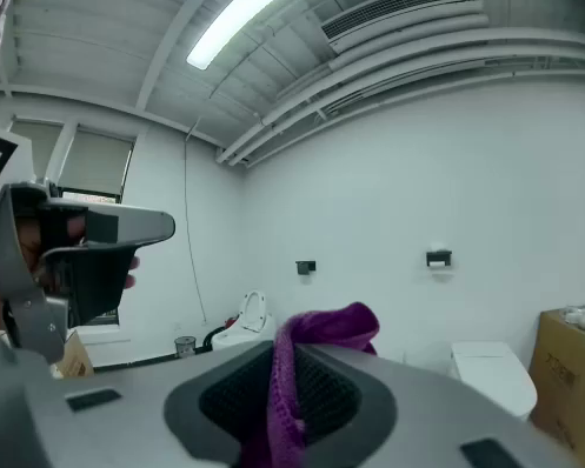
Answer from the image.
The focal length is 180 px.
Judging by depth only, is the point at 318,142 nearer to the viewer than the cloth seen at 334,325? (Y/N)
N
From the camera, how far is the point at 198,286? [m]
1.880
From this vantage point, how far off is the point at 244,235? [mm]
2504
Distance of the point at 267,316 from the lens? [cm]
162.9
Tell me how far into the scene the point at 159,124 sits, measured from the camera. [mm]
1730
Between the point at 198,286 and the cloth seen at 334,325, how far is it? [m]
2.189
